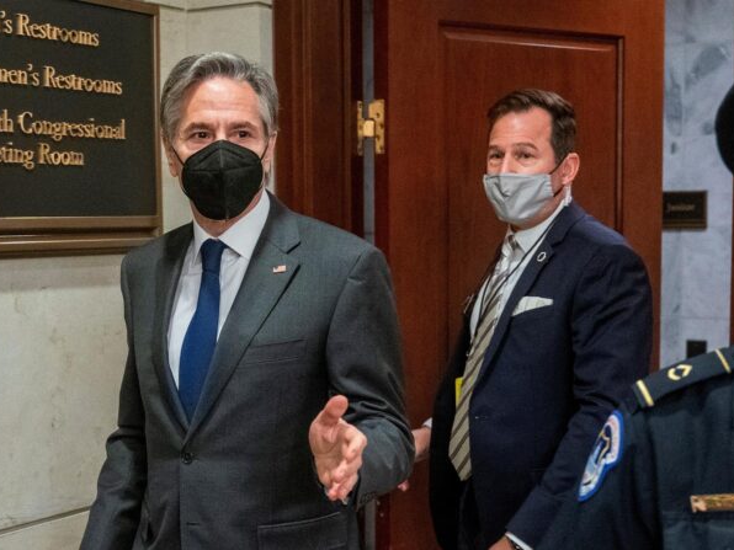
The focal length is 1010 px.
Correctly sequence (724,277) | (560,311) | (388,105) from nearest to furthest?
(560,311) < (388,105) < (724,277)

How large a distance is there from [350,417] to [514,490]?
2.19 ft

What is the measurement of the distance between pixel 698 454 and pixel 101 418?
1571 millimetres

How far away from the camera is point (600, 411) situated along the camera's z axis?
2.10m

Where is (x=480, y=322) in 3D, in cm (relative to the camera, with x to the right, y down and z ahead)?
(27, 11, 239)

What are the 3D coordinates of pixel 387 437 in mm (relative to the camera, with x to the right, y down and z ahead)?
(34, 274, 1700)

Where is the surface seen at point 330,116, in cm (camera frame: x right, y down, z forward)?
(-10, -42, 270)

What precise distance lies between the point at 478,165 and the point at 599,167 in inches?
14.2

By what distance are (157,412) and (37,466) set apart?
63 cm

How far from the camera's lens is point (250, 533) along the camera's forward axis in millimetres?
1701

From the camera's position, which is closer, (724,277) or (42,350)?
(42,350)

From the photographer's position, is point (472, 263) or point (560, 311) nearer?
point (560, 311)

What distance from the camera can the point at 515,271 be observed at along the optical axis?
2341 mm

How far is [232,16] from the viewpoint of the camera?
8.40ft

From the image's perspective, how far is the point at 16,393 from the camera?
220cm

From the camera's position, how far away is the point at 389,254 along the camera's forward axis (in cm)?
263

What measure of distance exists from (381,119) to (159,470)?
122 centimetres

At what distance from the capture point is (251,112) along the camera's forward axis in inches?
72.3

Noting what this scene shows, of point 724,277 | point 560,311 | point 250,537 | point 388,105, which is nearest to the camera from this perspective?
point 250,537

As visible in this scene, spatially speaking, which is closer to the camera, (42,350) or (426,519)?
(42,350)

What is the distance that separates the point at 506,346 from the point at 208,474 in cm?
82

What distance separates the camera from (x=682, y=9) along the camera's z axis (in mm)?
4623

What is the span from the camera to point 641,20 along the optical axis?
2923mm
